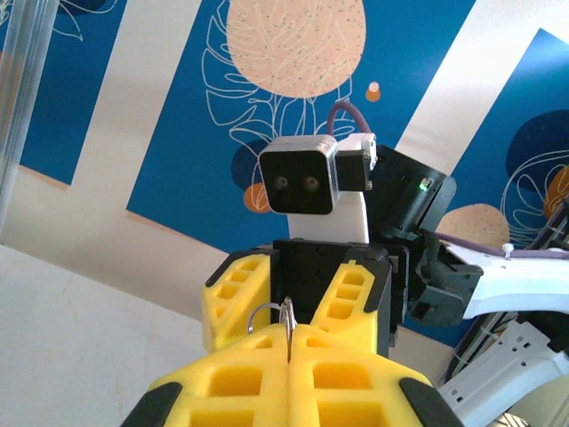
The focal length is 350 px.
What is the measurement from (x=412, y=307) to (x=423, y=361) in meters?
0.611

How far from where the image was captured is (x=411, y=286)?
0.926 feet

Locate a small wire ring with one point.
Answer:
(285,318)

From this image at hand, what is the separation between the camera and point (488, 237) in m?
0.711

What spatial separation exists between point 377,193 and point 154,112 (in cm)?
50.6

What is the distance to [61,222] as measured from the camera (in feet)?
2.250

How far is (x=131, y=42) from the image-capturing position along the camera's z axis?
59.4 cm

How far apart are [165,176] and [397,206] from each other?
51.5 centimetres

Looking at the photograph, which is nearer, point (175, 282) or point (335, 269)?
point (335, 269)

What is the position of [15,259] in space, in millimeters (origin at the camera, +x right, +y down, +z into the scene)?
(-475, 82, 610)

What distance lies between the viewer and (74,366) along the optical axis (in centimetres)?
47.8

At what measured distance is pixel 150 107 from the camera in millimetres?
626

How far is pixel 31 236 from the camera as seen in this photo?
69.2cm

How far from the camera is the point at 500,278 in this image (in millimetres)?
320

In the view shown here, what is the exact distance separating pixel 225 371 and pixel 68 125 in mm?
706

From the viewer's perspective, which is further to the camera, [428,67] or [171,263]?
[171,263]

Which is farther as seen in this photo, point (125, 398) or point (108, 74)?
point (108, 74)

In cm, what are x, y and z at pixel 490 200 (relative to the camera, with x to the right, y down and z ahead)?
(40.7, -2.4, 68.8)
